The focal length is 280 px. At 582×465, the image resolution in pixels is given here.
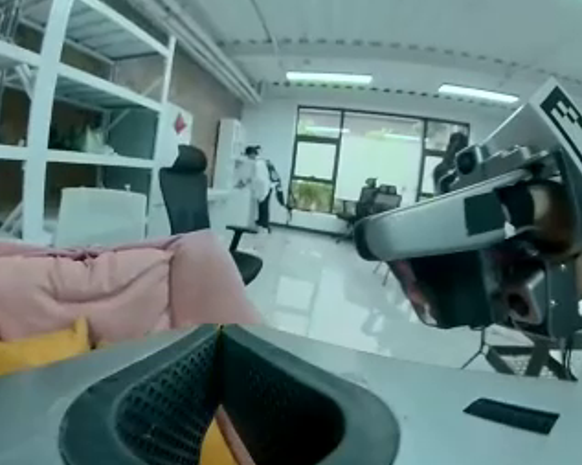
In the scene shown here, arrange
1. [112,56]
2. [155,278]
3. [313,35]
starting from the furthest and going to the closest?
[313,35]
[112,56]
[155,278]

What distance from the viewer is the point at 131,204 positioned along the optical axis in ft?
4.22

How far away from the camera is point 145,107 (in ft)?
5.46

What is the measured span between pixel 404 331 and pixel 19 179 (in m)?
3.06

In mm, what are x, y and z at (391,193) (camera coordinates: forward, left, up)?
(4957, -1789, 642)

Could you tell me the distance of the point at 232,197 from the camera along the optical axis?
412.3 centimetres

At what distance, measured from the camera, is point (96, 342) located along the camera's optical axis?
409mm

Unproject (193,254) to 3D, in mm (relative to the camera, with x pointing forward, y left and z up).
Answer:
(620, 222, -56)

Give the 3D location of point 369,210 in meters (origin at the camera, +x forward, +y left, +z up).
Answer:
(5.150, -1.432, 0.378)

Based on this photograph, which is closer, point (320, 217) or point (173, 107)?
point (173, 107)

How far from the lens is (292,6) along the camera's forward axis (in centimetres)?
251.7

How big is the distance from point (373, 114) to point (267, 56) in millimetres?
2507

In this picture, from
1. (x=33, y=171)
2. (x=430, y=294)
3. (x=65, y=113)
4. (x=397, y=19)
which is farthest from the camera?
(x=397, y=19)

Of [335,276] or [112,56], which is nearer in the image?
[112,56]

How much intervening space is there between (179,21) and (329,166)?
12.246ft

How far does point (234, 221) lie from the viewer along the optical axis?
14.021 ft

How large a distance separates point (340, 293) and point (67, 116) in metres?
2.95

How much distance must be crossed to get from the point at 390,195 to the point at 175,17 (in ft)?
14.12

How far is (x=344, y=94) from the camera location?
5038 mm

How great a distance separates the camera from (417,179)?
530.6 cm

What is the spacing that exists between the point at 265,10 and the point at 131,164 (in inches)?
97.56

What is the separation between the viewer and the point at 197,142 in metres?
3.75

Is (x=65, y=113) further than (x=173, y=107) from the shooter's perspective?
No
